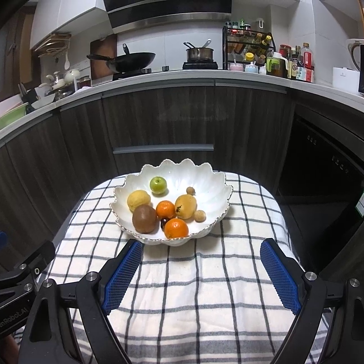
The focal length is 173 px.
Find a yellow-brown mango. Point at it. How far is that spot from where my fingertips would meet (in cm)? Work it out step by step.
Where the fingertips would meet: pixel (202, 240), depth ≈ 12.9 cm
Yellow-brown mango: pixel (186, 206), depth ≈ 38.1 cm
Forward = object depth − fingertip depth = 38.1 − 12.9 = 25.2 cm
Right of the fingertips ≈ -3.3 cm
Down from the fingertips ≈ -0.7 cm
Distance = √(forward² + right² + down²) = √(25.2² + (-3.3)² + (-0.7)²) = 25.4 cm
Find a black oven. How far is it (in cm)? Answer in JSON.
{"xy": [335, 179], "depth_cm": 45.3}
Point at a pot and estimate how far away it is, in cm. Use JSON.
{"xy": [199, 53], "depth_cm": 77.1}
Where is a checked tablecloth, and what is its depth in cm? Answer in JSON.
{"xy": [198, 280], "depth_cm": 28.5}
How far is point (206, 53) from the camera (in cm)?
77.5
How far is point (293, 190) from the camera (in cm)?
79.3
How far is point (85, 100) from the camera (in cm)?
70.2
